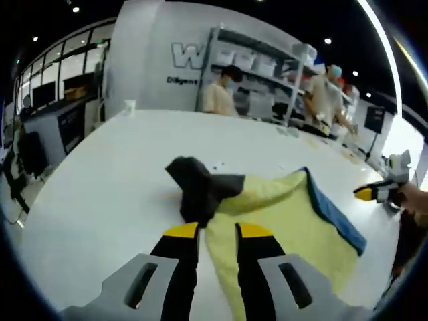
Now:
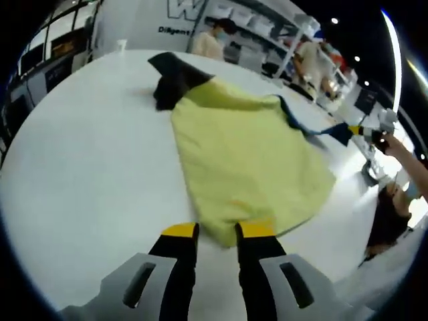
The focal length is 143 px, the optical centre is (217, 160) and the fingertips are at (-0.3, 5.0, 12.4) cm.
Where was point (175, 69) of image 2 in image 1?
[200, 185]
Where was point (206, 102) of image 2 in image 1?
[240, 210]
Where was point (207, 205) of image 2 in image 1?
out of view
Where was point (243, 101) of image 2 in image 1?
[274, 196]
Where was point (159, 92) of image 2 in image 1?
[186, 213]
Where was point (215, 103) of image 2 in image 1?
[249, 207]
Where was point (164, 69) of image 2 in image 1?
[186, 183]
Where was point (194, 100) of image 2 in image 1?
[226, 212]
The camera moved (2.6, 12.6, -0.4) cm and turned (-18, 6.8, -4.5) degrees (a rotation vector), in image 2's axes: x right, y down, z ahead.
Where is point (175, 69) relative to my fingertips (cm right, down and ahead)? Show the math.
Same point in image 1: (200, 185)
Lens distortion: too large to triangulate
Depth: about 20.1 cm
Right of the camera: about -7.2 cm
Down from the camera: about -15.6 cm
Offset = (right, down, depth) - fingertips = (-7.2, -15.6, 20.1) - (-0.3, 5.0, 12.4) = (-6.9, -20.6, 7.7) cm
Between the fingers? no
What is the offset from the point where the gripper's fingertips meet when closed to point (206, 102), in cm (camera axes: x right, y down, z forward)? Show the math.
Same point in image 1: (240, 210)
Lens distortion: too large to triangulate
Depth: about 26.4 cm
Right of the camera: about -2.1 cm
Down from the camera: about -11.4 cm
Offset = (right, down, depth) - fingertips = (-2.1, -11.4, 26.4) - (-0.3, 5.0, 12.4) = (-1.8, -16.4, 14.0) cm
Between the fingers? no
